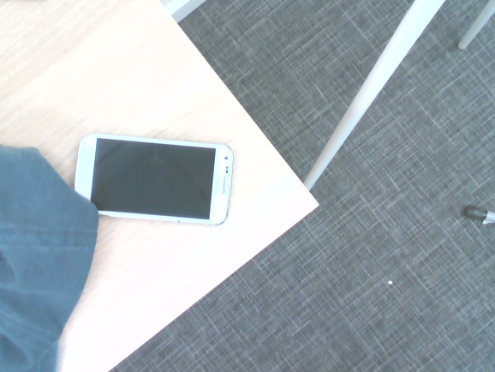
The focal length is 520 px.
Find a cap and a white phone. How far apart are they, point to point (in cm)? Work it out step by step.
Cap: pixel (19, 253), depth ≈ 41.4 cm
White phone: pixel (157, 177), depth ≈ 43.4 cm
Gap across the image ≈ 12.0 cm
Depth gap = 43.4 - 41.4 = 2.0 cm
Distance = sqrt(gap across the image^2 + depth gap^2) = sqrt(12.0^2 + 2.0^2) = 12.2 cm
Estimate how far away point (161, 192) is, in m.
0.433
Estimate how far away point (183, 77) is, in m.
0.441
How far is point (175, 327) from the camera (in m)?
1.052
